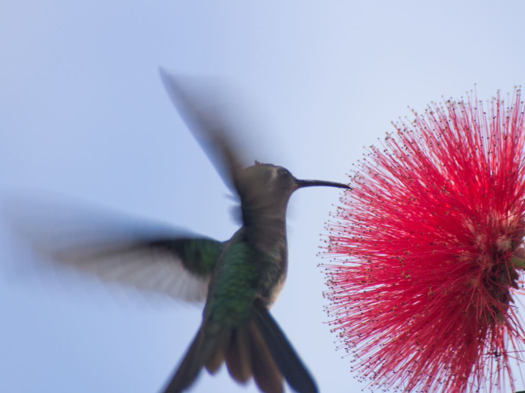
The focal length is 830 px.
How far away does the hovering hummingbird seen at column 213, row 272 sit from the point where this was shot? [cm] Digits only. 23.2
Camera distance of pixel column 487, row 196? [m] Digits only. 0.191
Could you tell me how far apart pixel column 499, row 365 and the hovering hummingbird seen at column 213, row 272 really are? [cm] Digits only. 8.9
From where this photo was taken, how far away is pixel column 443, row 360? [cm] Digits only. 18.7
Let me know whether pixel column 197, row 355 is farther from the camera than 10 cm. yes
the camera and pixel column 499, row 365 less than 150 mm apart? no
